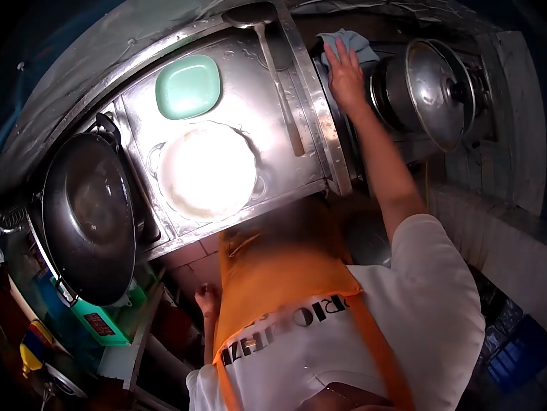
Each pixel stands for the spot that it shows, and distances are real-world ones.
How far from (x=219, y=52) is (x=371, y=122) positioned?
0.359 metres

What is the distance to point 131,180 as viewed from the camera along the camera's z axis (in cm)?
44.5

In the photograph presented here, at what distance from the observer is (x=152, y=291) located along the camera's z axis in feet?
3.552

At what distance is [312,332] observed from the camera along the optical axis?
19.4cm

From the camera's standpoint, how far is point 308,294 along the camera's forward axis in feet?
0.752

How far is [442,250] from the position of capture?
182 millimetres

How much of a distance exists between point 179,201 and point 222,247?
9.48 inches

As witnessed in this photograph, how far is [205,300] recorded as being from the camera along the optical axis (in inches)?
21.69

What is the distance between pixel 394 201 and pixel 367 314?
0.668 feet

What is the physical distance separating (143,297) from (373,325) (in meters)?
1.298

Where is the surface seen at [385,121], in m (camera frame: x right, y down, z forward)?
(0.281, -0.219, 0.452)

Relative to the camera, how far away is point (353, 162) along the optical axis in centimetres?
59.8

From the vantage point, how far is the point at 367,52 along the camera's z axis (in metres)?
0.377

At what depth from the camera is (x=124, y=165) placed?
0.423 metres

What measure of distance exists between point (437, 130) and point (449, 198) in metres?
0.952

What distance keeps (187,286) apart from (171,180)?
3.996 feet

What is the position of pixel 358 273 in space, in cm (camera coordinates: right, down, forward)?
(11.5, 9.2, 25.8)

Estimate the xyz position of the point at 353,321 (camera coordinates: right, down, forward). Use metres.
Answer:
(0.083, 0.122, 0.186)
